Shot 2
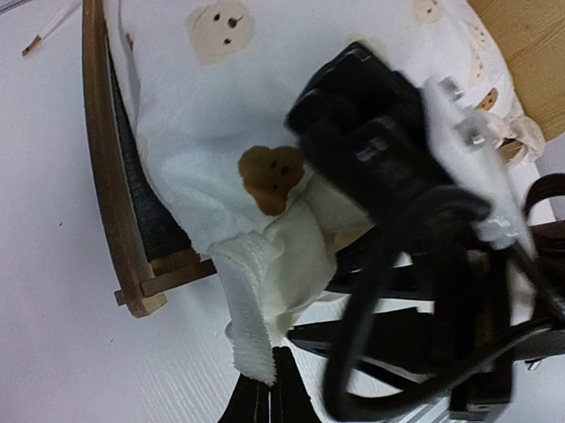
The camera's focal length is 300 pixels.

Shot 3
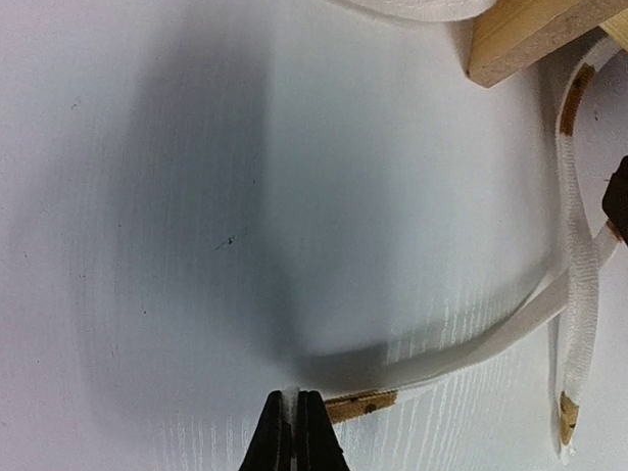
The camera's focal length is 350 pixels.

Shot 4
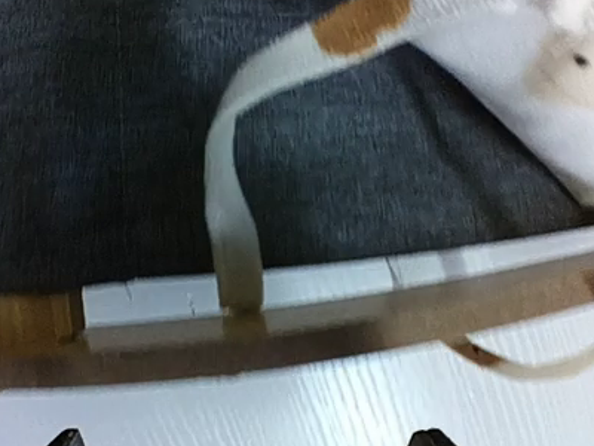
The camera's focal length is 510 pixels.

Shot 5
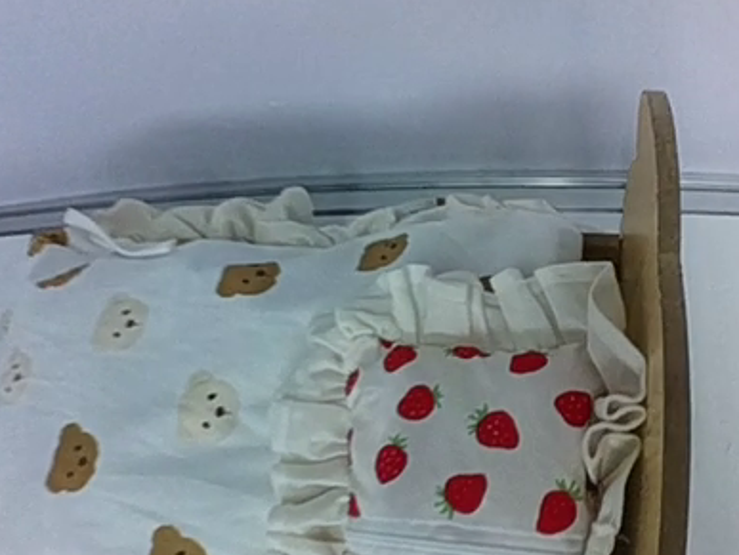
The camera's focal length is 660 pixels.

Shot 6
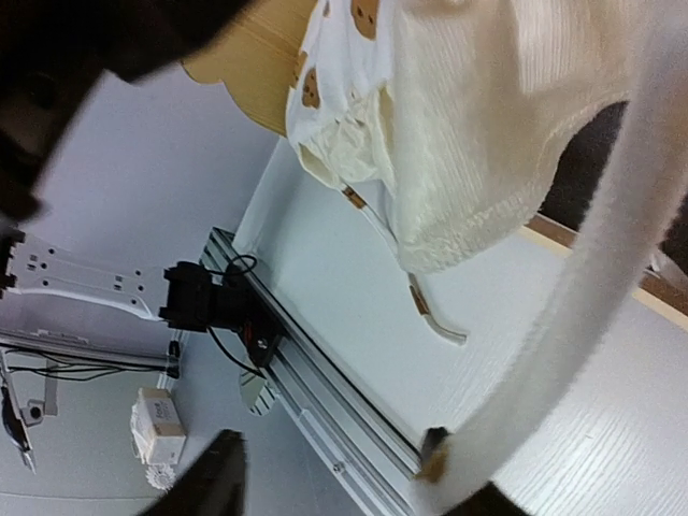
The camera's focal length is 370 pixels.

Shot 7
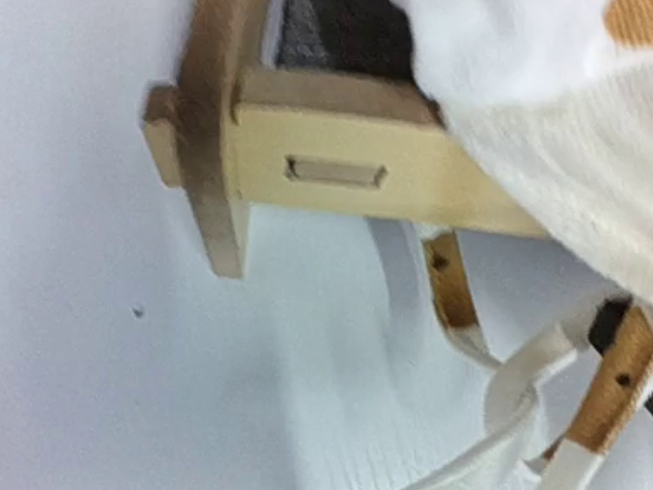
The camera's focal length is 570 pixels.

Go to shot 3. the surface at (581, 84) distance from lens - 0.11 m
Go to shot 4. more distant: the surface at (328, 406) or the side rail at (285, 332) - the surface at (328, 406)
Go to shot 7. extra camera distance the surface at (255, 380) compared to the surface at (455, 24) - 0.10 m
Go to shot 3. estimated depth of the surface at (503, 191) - 0.11 m
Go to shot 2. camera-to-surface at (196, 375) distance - 0.23 m
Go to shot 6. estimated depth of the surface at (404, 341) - 0.35 m
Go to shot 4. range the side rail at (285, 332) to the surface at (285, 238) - 0.04 m
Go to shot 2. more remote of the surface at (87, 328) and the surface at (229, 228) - the surface at (87, 328)
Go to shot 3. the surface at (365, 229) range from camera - 0.11 m
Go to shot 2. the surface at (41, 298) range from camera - 0.21 m
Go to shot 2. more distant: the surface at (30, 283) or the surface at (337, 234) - the surface at (30, 283)
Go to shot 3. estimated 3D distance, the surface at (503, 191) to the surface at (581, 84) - 0.07 m
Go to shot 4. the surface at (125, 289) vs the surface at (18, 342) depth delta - 0.02 m
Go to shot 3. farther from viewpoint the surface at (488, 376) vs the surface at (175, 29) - the surface at (488, 376)
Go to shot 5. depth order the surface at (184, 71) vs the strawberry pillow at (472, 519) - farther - the surface at (184, 71)
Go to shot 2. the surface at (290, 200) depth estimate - 0.15 m
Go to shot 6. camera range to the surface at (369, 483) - 0.33 m
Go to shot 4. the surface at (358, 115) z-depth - 0.15 m
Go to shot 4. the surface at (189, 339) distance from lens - 0.12 m
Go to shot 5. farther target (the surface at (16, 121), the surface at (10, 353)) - the surface at (16, 121)
